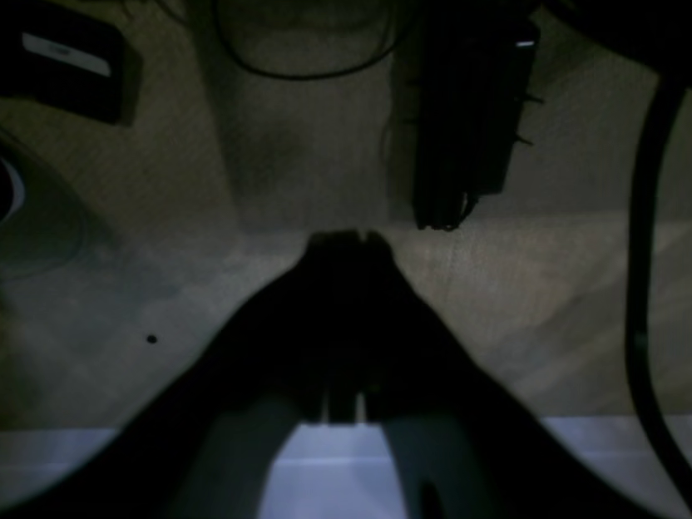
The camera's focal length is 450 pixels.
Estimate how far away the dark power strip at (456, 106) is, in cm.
52.2
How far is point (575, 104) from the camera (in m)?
0.588
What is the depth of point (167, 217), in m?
0.708
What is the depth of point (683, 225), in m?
0.757
